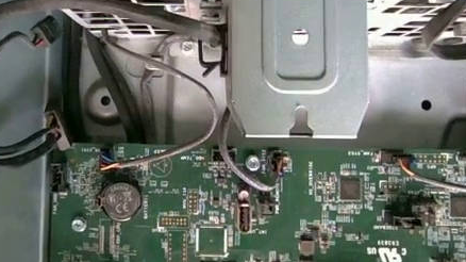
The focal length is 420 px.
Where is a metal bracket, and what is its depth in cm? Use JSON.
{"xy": [298, 30], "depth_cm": 15.0}
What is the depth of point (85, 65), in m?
0.253
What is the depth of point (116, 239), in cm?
22.9
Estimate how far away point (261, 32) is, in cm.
15.0
